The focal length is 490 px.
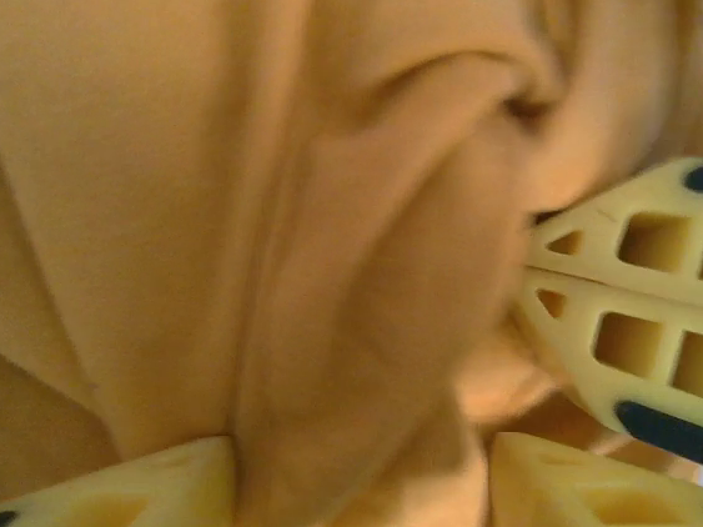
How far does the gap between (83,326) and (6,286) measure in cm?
1.3

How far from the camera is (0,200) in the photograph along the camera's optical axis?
7.5 cm

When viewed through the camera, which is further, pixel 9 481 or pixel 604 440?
pixel 604 440

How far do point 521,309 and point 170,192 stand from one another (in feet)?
0.225

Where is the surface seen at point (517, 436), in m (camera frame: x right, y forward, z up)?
(0.029, 0.084, -0.030)

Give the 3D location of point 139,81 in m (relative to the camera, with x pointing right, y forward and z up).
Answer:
(-0.032, 0.075, 0.027)

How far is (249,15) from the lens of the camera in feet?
0.245

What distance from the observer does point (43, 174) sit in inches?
2.93

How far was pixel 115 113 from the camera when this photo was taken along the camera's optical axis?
75 millimetres

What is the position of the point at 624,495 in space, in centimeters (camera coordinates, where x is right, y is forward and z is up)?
(3.9, 6.8, -3.3)

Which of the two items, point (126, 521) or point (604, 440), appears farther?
point (604, 440)

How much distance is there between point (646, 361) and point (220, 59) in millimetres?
88

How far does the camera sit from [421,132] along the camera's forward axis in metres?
0.074

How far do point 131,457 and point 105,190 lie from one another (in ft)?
0.155

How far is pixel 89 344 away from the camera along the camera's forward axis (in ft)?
0.264

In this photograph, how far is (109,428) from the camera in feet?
0.281

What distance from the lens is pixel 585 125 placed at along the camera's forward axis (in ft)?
0.296

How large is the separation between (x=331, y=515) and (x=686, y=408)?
0.063 m

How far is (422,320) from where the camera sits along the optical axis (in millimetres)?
80

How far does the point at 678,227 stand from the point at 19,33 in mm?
110
